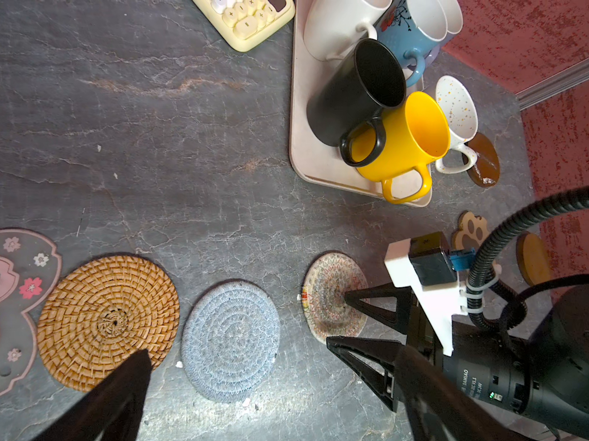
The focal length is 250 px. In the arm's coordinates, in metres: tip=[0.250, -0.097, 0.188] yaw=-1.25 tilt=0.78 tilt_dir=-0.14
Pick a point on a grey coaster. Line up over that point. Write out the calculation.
Grey coaster: at (232, 330)
Going straight down, the gripper lands at: (200, 311)
Error right in the picture ≈ 0.035 m
Error up in the picture ≈ -0.019 m
Picture right, in the arm's axes = (cos(yaw), sin(yaw)) = (cos(-1.25), sin(-1.25)) = (0.315, -0.949)
Picture up, in the arm's axes = (-sin(yaw), cos(yaw)) = (0.949, 0.315)
Move = error right × picture right + error up × picture up = 0.035 × (0.315, -0.949) + (-0.019) × (0.949, 0.315) = (-0.007, -0.039) m
Goal = tip + move = (0.250, -0.097) + (-0.007, -0.039) = (0.243, -0.136) m
Length of the move = √((-0.007)² + (-0.039)²) = 0.040 m
Lined up already (within 0.02 m)? 0.040 ≥ 0.02, so no
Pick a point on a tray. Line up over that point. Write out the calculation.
Tray: at (319, 165)
Going straight down, the gripper lands at: (200, 311)
Error right in the picture ≈ 0.151 m
Error up in the picture ≈ 0.172 m
Picture right, in the arm's axes = (cos(yaw), sin(yaw)) = (cos(-1.25), sin(-1.25)) = (0.315, -0.949)
Picture up, in the arm's axes = (-sin(yaw), cos(yaw)) = (0.949, 0.315)
Move = error right × picture right + error up × picture up = 0.151 × (0.315, -0.949) + 0.172 × (0.949, 0.315) = (0.211, -0.089) m
Goal = tip + move = (0.250, -0.097) + (0.211, -0.089) = (0.461, -0.186) m
Length of the move = √(0.211² + (-0.089)²) = 0.229 m
Lined up already (within 0.02 m)? 0.229 ≥ 0.02, so no
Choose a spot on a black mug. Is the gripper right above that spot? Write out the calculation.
Black mug: at (353, 109)
Going straight down, the gripper lands at: (200, 311)
Error right in the picture ≈ 0.152 m
Error up in the picture ≈ 0.207 m
Picture right, in the arm's axes = (cos(yaw), sin(yaw)) = (cos(-1.25), sin(-1.25)) = (0.315, -0.949)
Picture up, in the arm's axes = (-sin(yaw), cos(yaw)) = (0.949, 0.315)
Move = error right × picture right + error up × picture up = 0.152 × (0.315, -0.949) + 0.207 × (0.949, 0.315) = (0.244, -0.079) m
Goal = tip + move = (0.250, -0.097) + (0.244, -0.079) = (0.494, -0.176) m
Length of the move = √(0.244² + (-0.079)²) = 0.256 m
Lined up (within 0.02 m)? 0.256 ≥ 0.02, so no
